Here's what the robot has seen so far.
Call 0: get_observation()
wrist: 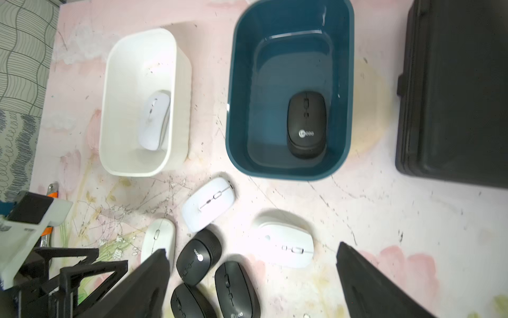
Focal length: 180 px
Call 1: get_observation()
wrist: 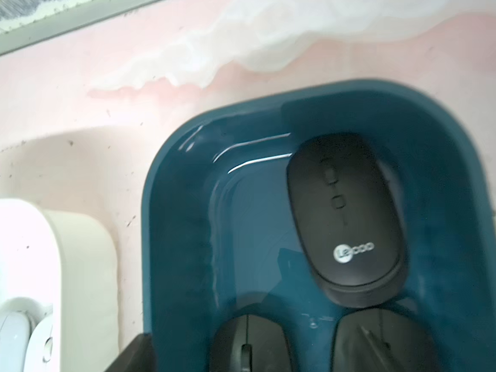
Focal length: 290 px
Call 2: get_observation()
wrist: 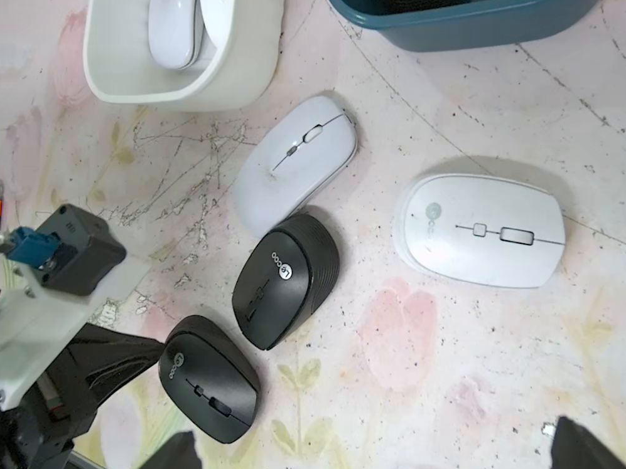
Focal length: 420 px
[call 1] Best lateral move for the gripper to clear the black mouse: left.
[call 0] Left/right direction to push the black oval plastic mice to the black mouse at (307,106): right.
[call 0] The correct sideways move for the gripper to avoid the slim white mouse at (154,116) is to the right.
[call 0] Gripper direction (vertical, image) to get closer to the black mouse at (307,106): up.
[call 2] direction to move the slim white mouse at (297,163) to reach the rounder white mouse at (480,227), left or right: right
